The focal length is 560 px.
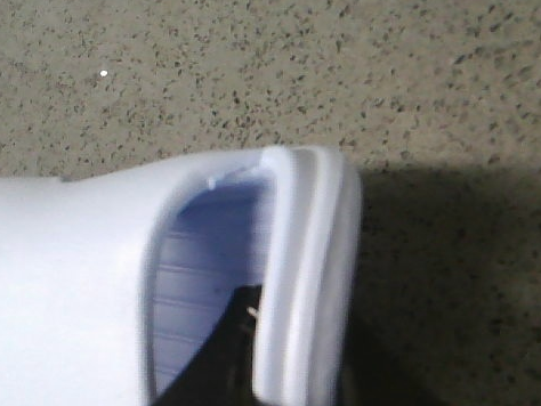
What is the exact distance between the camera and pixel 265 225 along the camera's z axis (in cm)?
13.1

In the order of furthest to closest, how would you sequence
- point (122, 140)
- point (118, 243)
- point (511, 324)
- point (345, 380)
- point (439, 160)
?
point (122, 140)
point (439, 160)
point (511, 324)
point (118, 243)
point (345, 380)

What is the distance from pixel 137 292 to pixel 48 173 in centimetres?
18.4

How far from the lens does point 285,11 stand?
21.8cm

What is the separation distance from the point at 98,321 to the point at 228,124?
112mm

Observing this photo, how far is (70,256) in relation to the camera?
12.7cm

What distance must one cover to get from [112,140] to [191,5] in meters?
0.072

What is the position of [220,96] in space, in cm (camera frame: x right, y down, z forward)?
(-2.0, -4.3, 22.5)

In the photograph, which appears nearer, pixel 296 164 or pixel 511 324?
pixel 296 164

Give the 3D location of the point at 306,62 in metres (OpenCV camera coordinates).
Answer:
(0.013, -0.052, 0.204)

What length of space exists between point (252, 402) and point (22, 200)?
0.093 m

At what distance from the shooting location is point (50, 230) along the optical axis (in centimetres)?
13.3

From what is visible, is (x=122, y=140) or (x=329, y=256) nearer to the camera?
(x=329, y=256)

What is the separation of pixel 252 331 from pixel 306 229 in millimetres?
19

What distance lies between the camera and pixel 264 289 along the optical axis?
0.091 metres

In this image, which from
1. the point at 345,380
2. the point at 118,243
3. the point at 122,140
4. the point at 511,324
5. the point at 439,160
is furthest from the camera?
the point at 122,140

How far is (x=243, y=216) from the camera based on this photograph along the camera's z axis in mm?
135

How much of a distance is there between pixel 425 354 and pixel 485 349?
1.6cm

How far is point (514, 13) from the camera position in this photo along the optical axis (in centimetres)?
16.4

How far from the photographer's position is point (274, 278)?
8.9 centimetres

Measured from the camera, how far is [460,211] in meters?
0.157

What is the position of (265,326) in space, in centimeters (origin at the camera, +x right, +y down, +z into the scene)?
(-0.1, 1.9, 8.6)

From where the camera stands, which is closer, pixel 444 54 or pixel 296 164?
pixel 296 164
